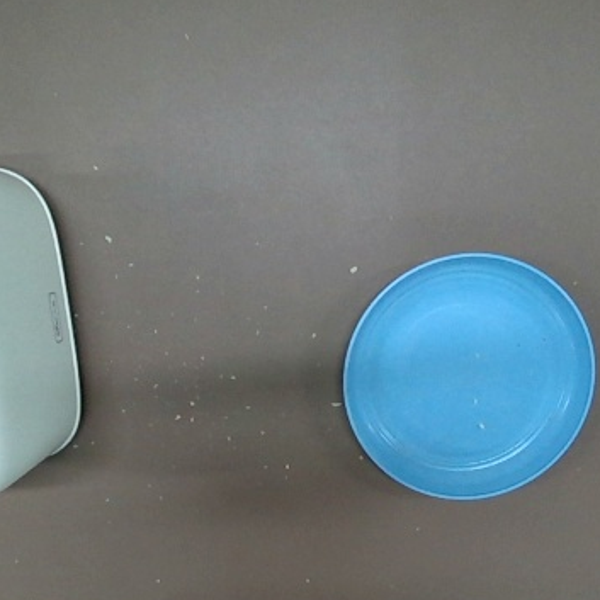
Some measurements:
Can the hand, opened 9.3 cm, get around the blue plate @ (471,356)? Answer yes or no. no
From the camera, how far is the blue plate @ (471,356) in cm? 53.4 cm
